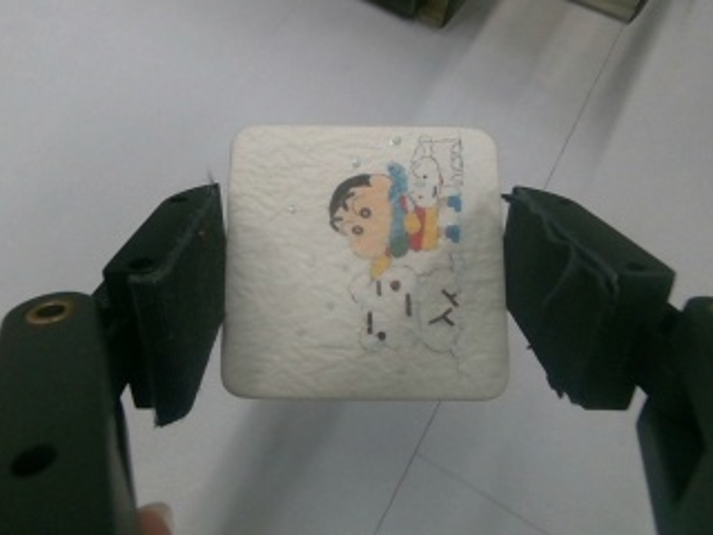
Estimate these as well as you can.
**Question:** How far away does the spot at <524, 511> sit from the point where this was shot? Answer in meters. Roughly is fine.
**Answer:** 0.14

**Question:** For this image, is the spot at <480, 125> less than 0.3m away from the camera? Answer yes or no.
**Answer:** yes

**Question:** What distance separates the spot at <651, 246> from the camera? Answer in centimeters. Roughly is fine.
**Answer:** 18

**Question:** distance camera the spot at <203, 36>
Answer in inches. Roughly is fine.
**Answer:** 8

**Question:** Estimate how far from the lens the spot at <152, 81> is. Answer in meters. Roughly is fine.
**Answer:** 0.20

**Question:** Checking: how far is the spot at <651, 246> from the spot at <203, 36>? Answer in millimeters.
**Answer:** 201

